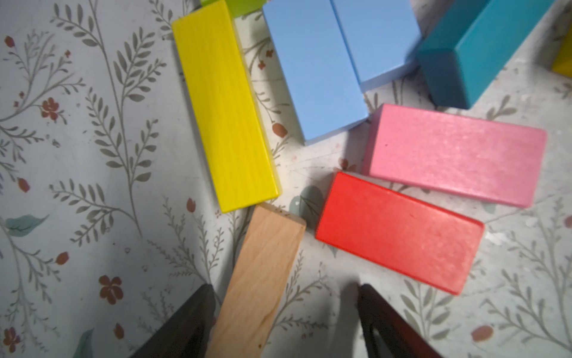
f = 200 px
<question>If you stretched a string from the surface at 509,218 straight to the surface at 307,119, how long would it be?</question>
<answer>Approximately 10 cm.</answer>
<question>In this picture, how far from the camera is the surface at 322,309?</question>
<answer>It's roughly 10 cm from the lens.</answer>
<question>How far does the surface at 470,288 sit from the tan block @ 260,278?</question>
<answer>They're about 10 cm apart.</answer>
